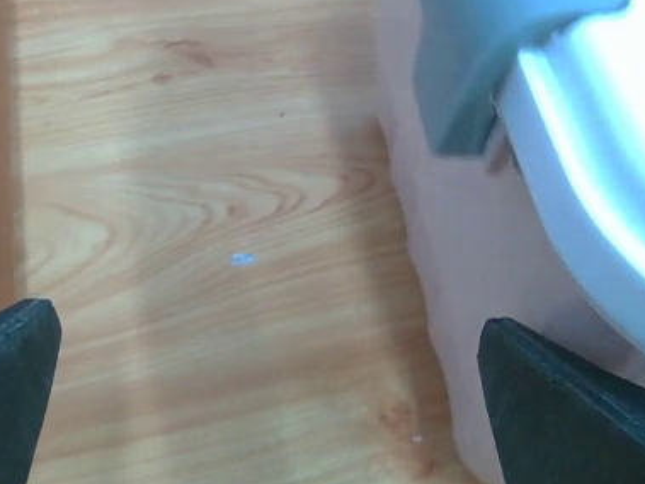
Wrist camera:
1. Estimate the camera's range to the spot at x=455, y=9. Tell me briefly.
Looks like 0.115 m.
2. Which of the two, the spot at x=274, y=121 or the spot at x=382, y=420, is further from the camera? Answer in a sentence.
I'd go with the spot at x=274, y=121.
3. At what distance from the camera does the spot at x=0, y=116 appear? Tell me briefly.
0.262 m or so.
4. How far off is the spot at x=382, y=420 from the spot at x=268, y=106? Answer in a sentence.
My estimate is 0.137 m.
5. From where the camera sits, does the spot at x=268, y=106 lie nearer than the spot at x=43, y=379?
no
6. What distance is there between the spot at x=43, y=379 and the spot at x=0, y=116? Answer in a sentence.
It's about 0.158 m.
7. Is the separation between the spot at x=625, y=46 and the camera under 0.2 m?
yes
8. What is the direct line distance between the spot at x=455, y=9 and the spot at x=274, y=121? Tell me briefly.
0.187 m or so.
